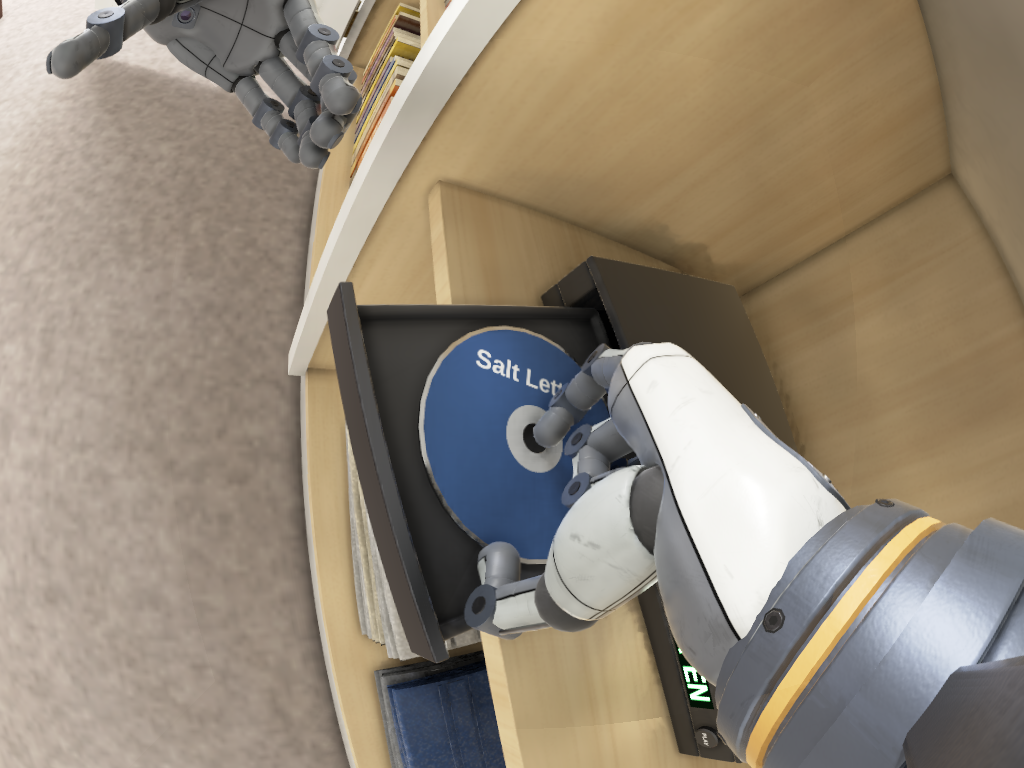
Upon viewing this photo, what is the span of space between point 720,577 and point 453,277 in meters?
0.22

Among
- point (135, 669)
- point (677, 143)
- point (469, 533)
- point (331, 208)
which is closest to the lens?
point (469, 533)

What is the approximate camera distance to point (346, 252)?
1.066 ft

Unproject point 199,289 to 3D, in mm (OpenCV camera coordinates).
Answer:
(-489, -148, 556)

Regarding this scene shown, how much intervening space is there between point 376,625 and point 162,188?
30.86 inches

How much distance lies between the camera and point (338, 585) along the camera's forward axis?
44.8cm

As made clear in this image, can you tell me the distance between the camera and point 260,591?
1.546ft

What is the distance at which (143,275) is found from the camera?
502 mm

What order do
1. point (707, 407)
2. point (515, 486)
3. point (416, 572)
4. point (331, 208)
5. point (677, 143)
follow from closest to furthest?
1. point (707, 407)
2. point (416, 572)
3. point (515, 486)
4. point (677, 143)
5. point (331, 208)

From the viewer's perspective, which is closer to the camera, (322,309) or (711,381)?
(711,381)

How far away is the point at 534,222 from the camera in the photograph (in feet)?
1.05

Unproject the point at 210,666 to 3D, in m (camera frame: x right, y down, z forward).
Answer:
(-0.389, 0.364, 0.389)

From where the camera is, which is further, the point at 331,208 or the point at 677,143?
the point at 331,208

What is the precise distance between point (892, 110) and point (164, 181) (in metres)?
1.01

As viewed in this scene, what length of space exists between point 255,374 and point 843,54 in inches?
29.63

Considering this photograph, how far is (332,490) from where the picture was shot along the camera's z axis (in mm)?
488

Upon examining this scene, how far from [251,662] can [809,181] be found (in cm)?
83.2

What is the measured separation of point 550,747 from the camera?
0.573 feet

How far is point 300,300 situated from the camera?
25.78 inches

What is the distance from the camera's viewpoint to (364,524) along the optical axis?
1.373 feet

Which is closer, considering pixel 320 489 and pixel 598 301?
pixel 598 301

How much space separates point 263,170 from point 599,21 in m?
0.77

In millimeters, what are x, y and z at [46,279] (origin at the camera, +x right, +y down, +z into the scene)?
(-722, -162, 390)
